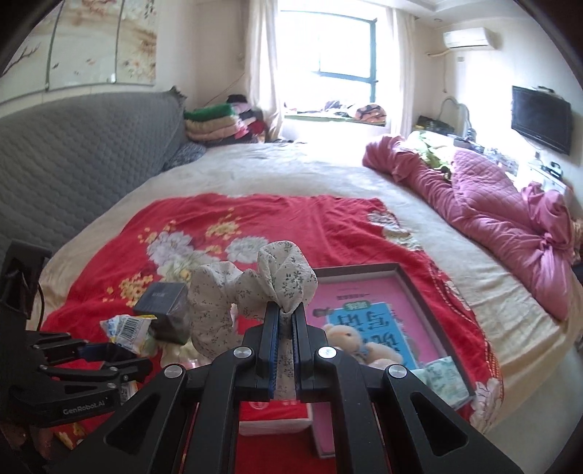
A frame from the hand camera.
The z-distance from the camera to the spot at pixel <243, 127> is 1.79 meters.
The Euclidean distance from the spot at pixel <418, 80> to the spot at pixel <329, 126> measures 1.57 meters.
distance from the spot at pixel <140, 179> to the spot at pixel <254, 209> is roughly 0.85 meters
Looking through the camera, the spot at pixel <140, 179> is about 1.02 meters away.
